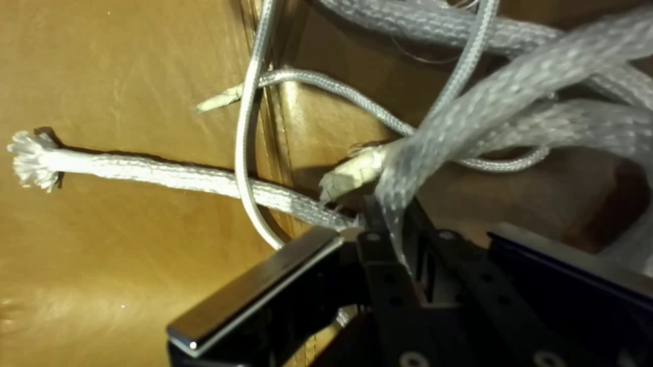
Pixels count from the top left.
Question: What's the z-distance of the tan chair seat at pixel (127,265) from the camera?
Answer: The depth is 0.232 meters.

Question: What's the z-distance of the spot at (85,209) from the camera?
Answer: The depth is 0.225 meters.

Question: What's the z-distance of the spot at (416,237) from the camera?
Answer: The depth is 0.137 meters.

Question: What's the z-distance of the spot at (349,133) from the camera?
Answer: The depth is 0.187 meters.

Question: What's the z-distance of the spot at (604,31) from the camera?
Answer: The depth is 0.135 meters.

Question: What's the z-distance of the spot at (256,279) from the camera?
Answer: The depth is 0.102 meters.

